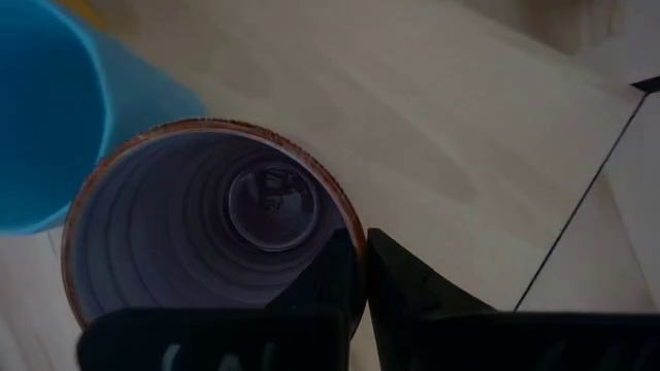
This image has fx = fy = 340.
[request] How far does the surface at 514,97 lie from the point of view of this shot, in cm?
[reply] 19.4cm
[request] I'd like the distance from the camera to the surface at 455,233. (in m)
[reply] 0.201m
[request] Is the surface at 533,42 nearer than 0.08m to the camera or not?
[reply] no
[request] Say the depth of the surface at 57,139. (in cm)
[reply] 17.1cm
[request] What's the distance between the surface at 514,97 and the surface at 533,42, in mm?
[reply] 33mm
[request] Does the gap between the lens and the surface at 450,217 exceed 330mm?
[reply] no
